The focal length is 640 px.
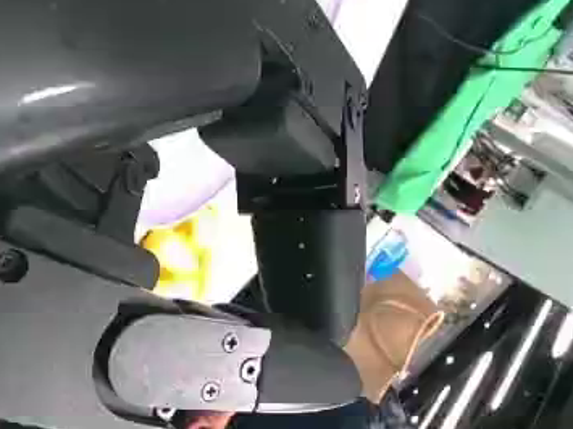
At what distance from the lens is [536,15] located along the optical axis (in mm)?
815

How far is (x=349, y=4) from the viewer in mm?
516

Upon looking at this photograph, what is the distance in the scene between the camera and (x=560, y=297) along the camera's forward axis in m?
1.367

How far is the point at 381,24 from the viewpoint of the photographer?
0.643 meters

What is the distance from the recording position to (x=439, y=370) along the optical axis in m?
4.988

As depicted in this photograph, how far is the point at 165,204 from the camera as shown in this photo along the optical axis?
0.404 m

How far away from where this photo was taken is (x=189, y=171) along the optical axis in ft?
1.370
